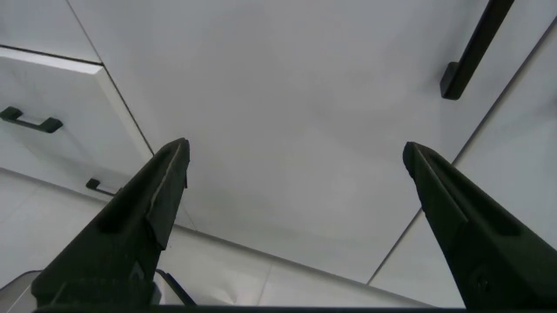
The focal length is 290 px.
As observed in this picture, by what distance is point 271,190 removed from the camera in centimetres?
45.2

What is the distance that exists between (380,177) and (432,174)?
0.826ft

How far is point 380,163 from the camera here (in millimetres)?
327

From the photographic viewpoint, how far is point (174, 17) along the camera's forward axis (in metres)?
0.272

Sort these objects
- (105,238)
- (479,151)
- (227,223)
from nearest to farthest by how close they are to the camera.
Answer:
(105,238) < (479,151) < (227,223)

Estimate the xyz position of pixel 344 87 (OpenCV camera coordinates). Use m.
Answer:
(0.064, -0.065, 0.272)

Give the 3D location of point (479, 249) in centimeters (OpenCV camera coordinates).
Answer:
(5.6, 2.6, 7.8)

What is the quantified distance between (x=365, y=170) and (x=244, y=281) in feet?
1.385

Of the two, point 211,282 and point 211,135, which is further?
point 211,282

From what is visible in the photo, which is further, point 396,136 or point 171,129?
point 171,129

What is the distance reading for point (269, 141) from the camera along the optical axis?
368 millimetres

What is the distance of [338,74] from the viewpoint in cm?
26.4

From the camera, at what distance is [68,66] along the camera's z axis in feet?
1.235

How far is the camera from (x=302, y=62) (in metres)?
0.266

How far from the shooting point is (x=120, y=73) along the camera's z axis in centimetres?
36.1

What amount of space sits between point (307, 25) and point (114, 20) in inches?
8.19

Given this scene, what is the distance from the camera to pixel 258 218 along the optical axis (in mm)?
536

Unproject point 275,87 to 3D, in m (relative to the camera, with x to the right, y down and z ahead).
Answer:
(-0.001, -0.071, 0.299)

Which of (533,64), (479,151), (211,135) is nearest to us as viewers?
(533,64)

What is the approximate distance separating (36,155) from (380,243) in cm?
80.4

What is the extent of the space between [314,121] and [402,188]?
13.7 centimetres

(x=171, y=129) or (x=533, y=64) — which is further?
(x=171, y=129)

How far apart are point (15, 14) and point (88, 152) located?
29.3cm
